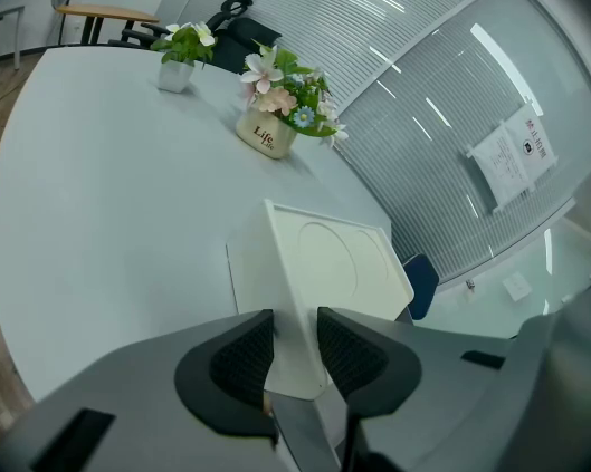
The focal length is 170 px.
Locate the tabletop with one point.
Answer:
(107, 204)

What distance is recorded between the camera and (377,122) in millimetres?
657

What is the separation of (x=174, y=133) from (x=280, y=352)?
11.91 inches

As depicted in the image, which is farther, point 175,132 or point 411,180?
point 411,180

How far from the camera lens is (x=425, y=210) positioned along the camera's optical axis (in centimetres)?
71.1

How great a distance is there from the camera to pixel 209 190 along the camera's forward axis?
0.192 metres

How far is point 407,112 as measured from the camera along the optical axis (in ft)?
1.882

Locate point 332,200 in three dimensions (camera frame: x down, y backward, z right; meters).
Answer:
(-0.090, -0.415, 0.093)

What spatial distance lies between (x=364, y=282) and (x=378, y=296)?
0.95 inches

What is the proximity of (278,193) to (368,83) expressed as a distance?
2.599 ft

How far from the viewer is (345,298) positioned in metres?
0.136

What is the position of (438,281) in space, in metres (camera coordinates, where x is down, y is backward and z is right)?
(0.244, -0.708, 0.737)

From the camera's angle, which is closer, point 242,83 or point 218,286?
point 218,286

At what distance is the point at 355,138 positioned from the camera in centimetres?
73.5

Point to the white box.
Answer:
(330, 265)

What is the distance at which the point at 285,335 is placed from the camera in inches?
4.05

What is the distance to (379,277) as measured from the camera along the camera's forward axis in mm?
182

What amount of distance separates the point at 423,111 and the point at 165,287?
100.2 cm

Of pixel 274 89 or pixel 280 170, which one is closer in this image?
pixel 274 89
